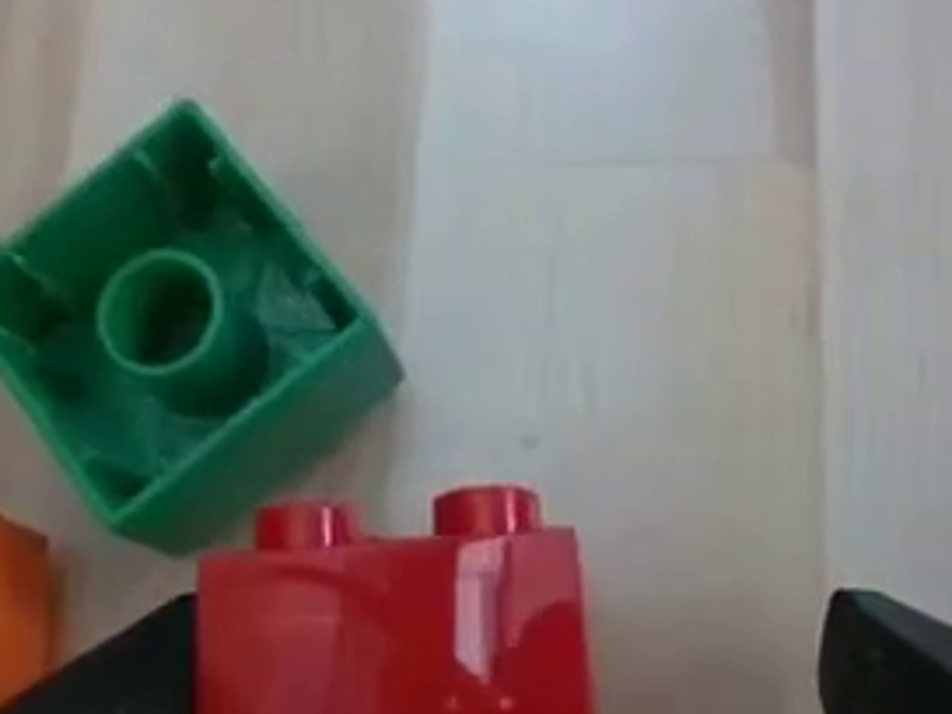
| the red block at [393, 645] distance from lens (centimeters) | 9.2 |
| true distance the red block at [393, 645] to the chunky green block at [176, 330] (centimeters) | 4.6 |
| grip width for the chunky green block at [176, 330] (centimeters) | 3.2 |
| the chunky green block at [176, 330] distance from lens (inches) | 4.7 |
